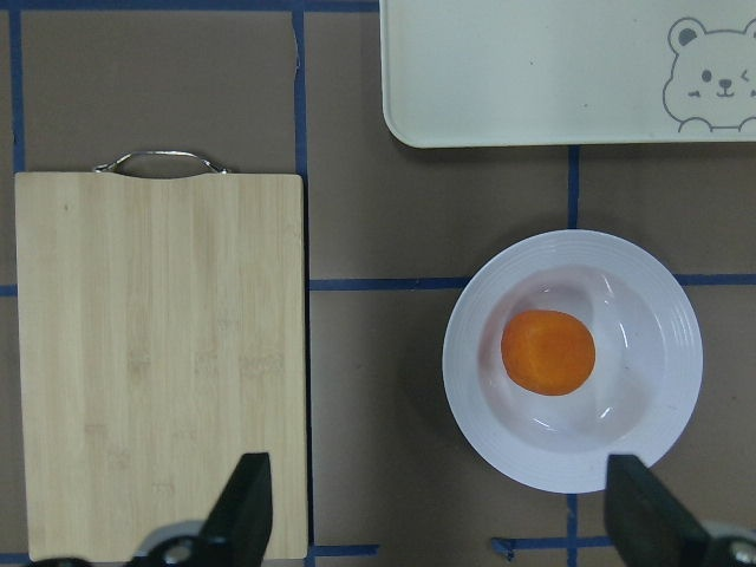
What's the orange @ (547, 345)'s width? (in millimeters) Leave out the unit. 79
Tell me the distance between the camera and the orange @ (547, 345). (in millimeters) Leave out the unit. 467
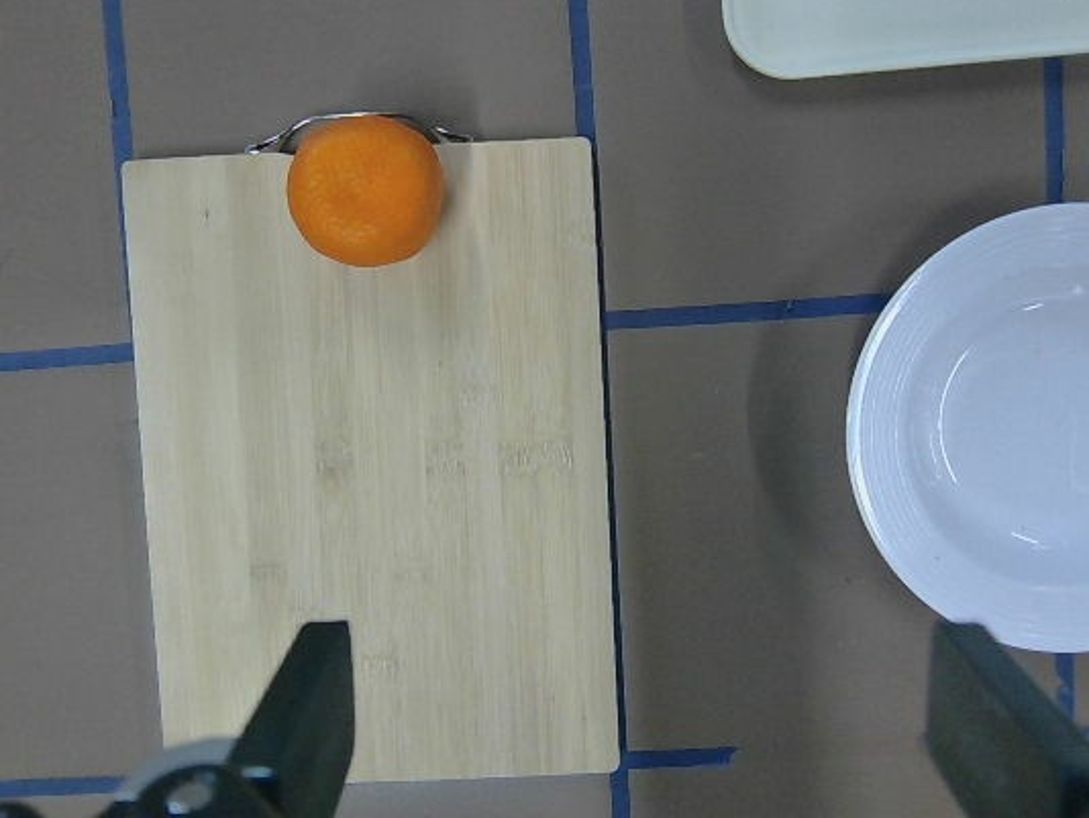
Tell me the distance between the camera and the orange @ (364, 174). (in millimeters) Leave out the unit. 430
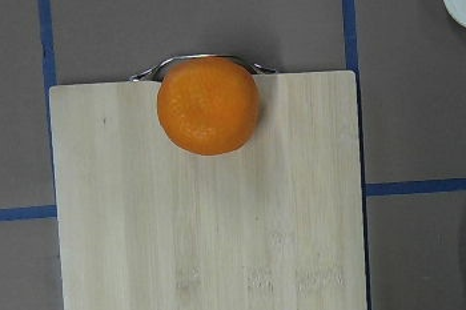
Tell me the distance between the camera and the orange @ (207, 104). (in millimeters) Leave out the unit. 430
